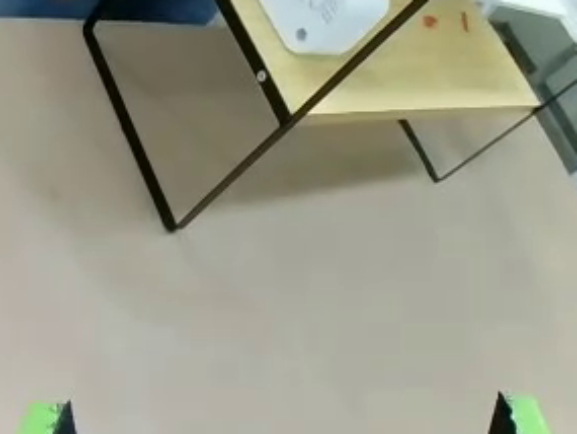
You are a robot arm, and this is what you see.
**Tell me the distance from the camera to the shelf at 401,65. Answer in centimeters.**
60.6 cm

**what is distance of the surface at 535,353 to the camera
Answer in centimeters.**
84.5 cm

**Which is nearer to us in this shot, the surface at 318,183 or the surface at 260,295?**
The surface at 260,295

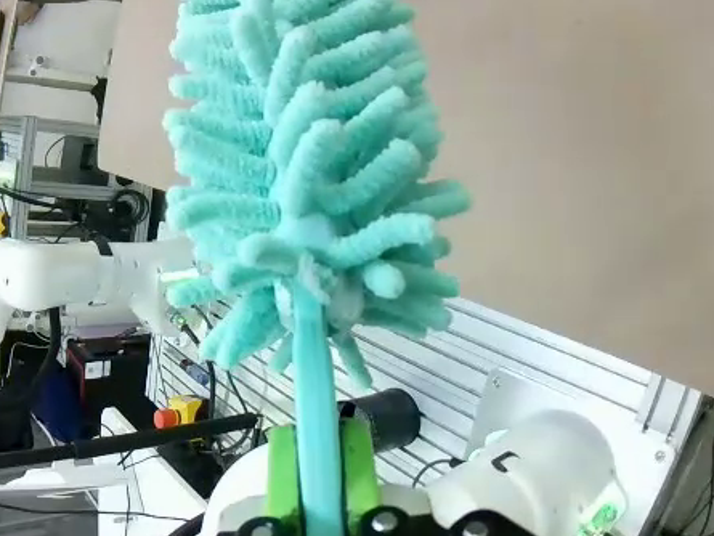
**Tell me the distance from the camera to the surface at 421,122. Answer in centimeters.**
15.0 cm

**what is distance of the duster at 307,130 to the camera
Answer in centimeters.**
13.7 cm

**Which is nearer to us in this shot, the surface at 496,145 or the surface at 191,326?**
The surface at 496,145

